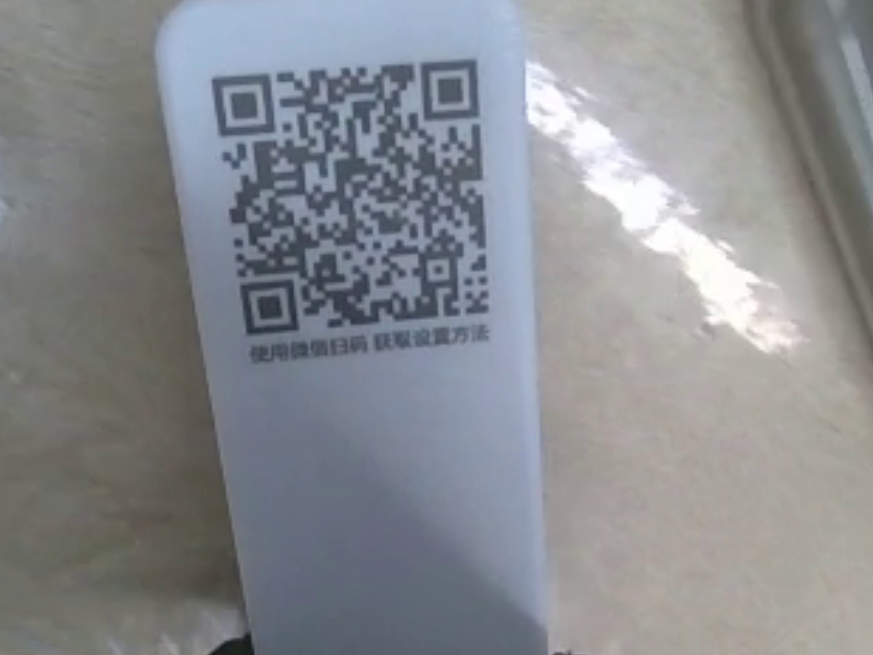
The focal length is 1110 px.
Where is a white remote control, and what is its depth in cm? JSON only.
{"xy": [348, 119], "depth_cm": 10.7}
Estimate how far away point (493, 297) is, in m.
0.115
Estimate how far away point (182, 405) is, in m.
0.148
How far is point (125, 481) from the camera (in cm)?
15.1
